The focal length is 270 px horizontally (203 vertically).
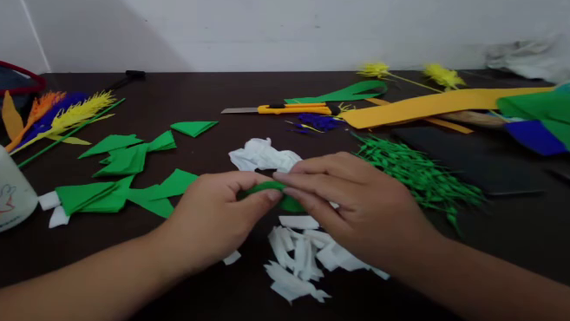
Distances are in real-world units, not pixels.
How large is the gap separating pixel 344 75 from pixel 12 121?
0.804 m

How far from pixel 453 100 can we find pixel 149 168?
56.8 cm

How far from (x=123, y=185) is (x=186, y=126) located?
17.8cm

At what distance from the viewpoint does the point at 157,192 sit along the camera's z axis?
12.57 inches

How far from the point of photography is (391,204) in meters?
0.218

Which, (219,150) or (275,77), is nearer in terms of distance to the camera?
(219,150)

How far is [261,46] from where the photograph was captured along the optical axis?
692 millimetres

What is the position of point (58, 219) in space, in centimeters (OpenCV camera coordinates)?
(-23.9, 9.1, 26.4)

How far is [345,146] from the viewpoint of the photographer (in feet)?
1.518

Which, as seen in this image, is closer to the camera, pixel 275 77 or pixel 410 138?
pixel 410 138

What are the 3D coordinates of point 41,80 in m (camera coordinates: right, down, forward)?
(-0.515, -0.213, 0.436)

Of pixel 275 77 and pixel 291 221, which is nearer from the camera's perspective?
pixel 291 221

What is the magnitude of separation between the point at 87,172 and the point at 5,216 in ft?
0.365

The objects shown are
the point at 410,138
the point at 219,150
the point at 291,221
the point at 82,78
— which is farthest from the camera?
the point at 82,78

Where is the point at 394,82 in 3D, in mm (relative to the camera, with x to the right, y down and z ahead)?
(255, -251, 724)

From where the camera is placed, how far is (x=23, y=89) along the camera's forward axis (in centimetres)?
38.7

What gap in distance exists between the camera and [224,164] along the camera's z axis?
1.261ft

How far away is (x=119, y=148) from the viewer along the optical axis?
0.377m

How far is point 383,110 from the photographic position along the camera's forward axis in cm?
57.1

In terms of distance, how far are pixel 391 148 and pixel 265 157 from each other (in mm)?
190

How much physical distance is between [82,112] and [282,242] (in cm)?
44.1

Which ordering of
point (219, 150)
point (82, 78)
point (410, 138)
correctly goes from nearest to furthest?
point (219, 150), point (410, 138), point (82, 78)

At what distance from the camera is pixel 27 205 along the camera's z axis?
0.250 m
